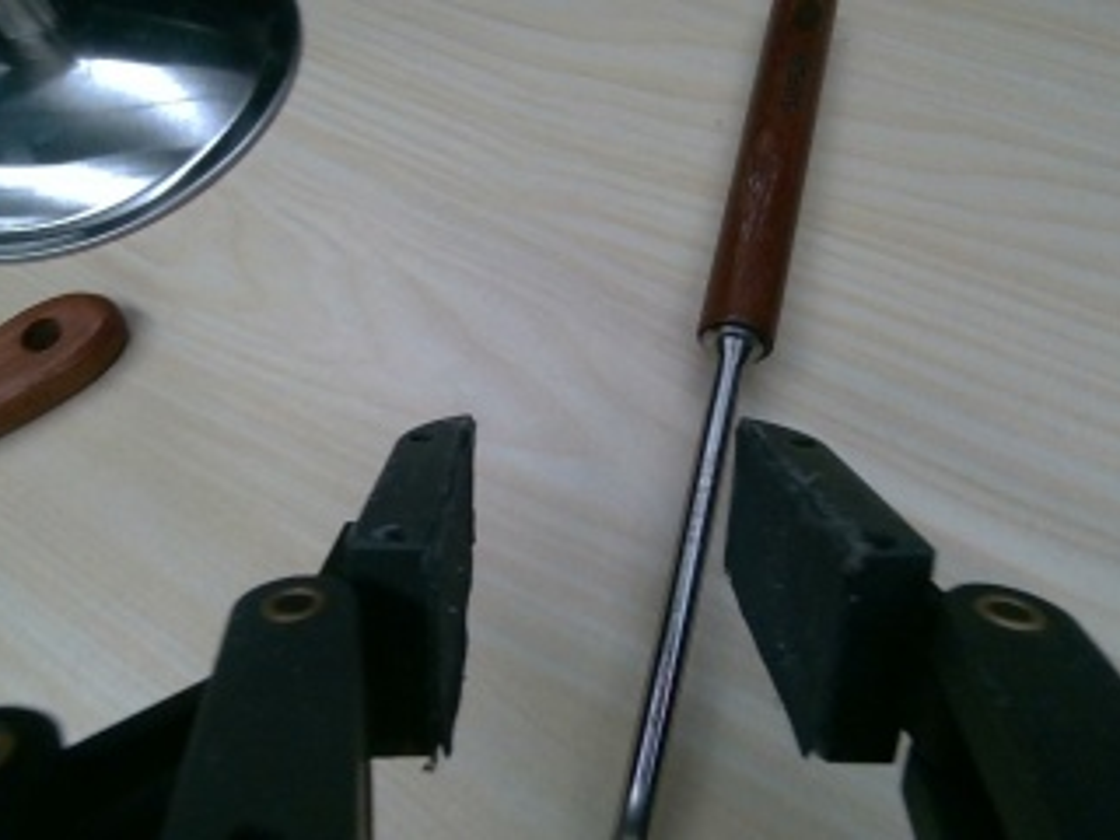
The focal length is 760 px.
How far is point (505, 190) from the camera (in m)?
0.211
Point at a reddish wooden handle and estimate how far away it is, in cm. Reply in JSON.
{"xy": [754, 257], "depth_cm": 17.1}
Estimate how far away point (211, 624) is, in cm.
16.7
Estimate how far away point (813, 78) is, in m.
0.197
